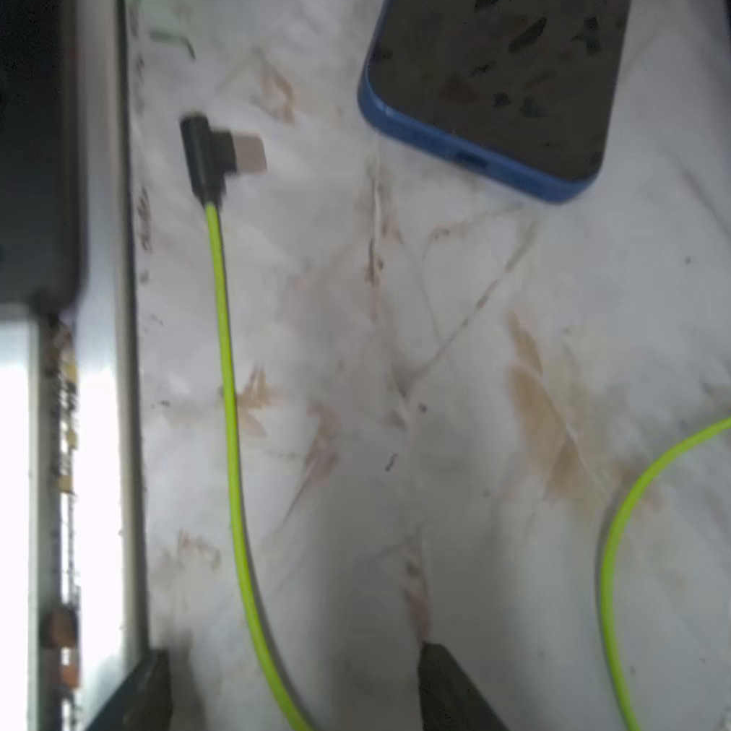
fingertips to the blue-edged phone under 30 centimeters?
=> yes
